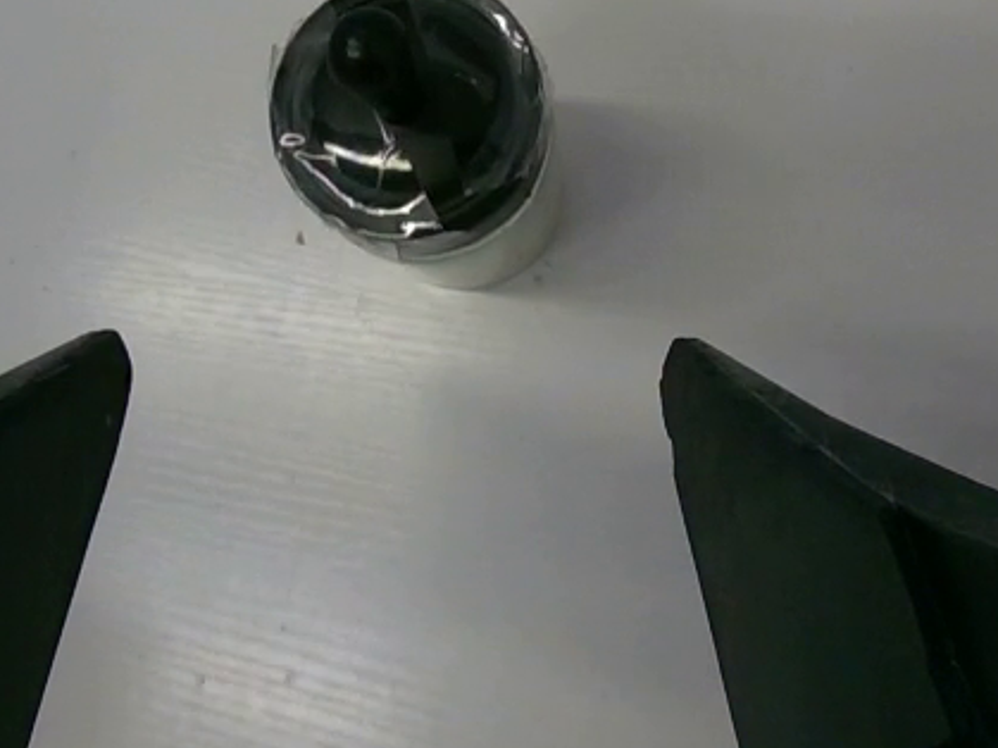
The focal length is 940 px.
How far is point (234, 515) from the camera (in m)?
0.308
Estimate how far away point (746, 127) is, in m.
0.296
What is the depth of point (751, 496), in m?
0.109
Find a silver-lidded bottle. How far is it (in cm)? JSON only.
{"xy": [408, 101], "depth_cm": 18.3}
